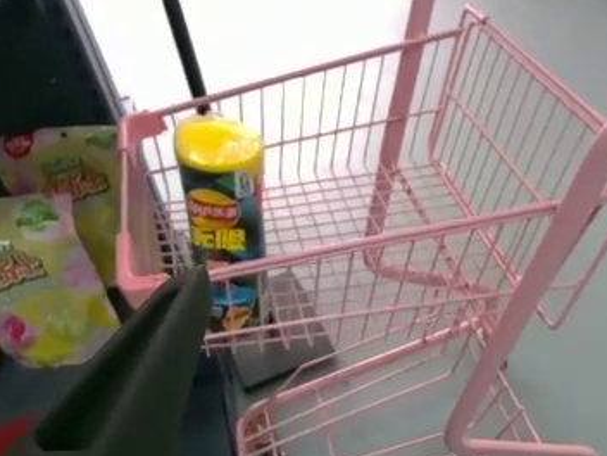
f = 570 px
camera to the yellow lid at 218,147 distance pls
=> Roughly 17.1 inches.
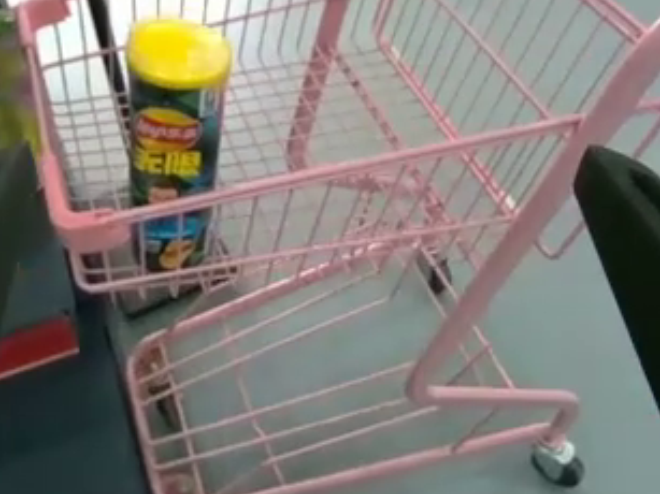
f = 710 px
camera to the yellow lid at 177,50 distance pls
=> Roughly 17.7 inches.
